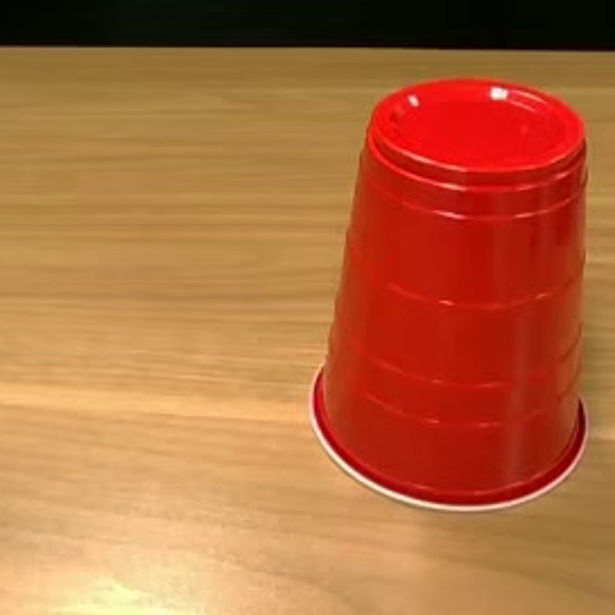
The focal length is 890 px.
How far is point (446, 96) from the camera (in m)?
0.265
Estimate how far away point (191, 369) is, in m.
0.341
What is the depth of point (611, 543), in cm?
26.5
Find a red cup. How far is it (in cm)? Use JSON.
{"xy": [444, 394], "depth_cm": 25.8}
